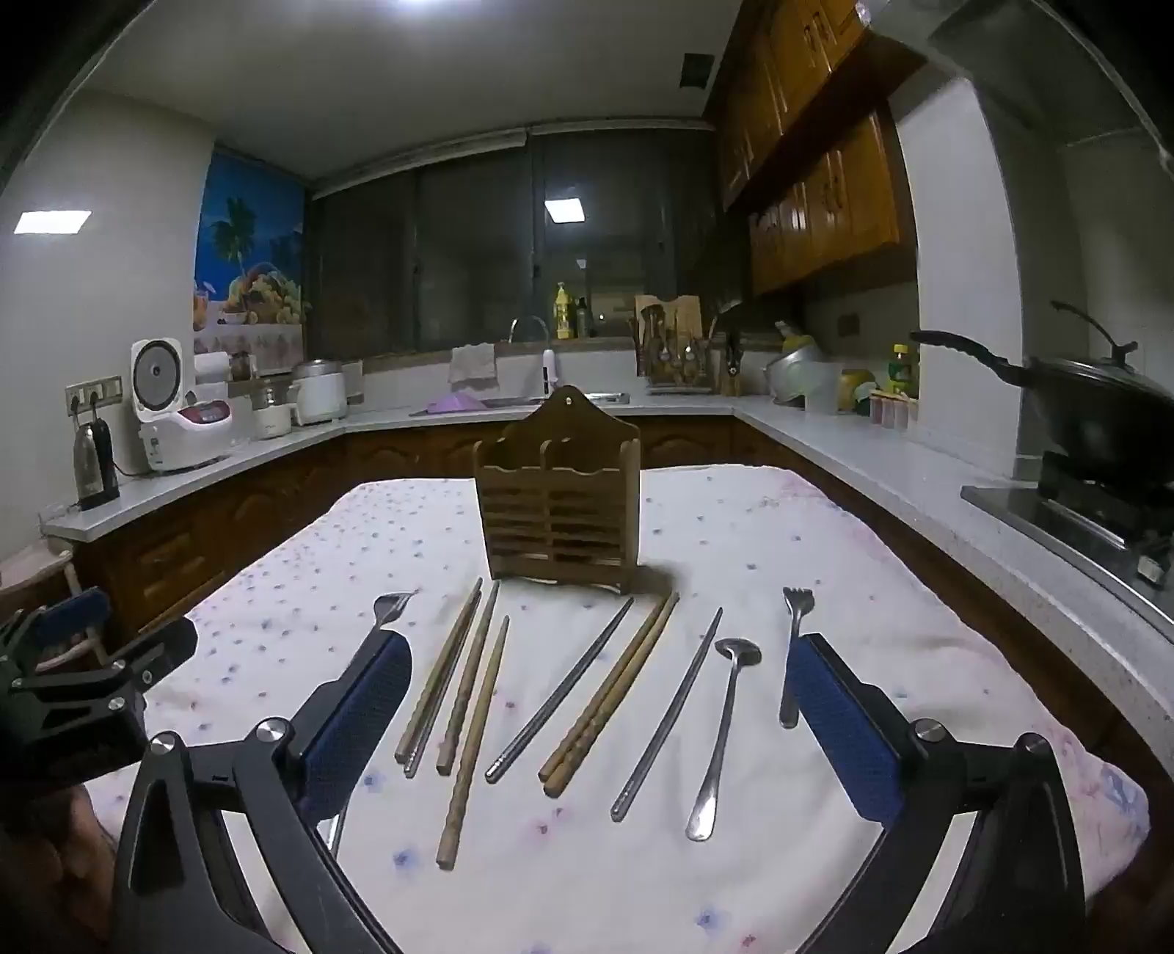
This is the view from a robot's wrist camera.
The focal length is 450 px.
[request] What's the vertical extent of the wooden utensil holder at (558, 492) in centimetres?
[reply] about 15.5 centimeters
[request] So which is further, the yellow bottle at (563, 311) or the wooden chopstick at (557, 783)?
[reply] the yellow bottle
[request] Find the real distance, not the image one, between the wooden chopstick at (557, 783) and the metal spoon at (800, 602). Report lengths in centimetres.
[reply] about 26.4 centimeters
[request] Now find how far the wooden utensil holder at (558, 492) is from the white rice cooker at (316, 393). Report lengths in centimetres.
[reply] about 173.5 centimeters
